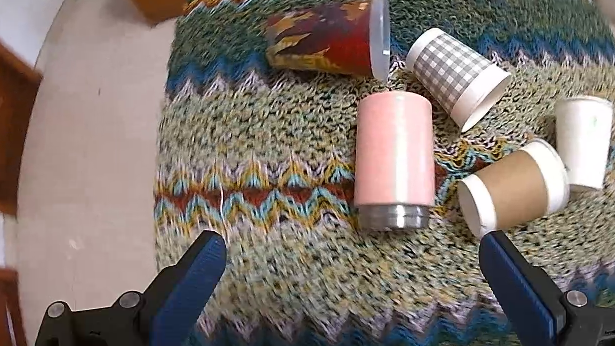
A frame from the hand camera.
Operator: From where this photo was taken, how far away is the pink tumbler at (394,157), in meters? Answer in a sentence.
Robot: In this image, the depth of the pink tumbler at (394,157) is roughly 0.227 m.
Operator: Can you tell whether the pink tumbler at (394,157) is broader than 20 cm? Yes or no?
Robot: no
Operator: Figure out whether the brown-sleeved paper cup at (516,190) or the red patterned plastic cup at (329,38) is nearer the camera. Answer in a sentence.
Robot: The red patterned plastic cup at (329,38) and the brown-sleeved paper cup at (516,190) differ in depth, and the closer of them is the brown-sleeved paper cup.
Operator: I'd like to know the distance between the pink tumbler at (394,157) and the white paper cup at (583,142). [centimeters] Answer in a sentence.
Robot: Going straight from the pink tumbler at (394,157) to the white paper cup at (583,142) covers 19.3 cm.
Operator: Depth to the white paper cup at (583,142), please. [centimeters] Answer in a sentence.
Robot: The estimated depth of the white paper cup at (583,142) from the camera is 23.3 cm.
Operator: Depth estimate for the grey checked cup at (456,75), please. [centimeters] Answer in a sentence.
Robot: The z-distance from the camera to the grey checked cup at (456,75) is 24.8 cm.
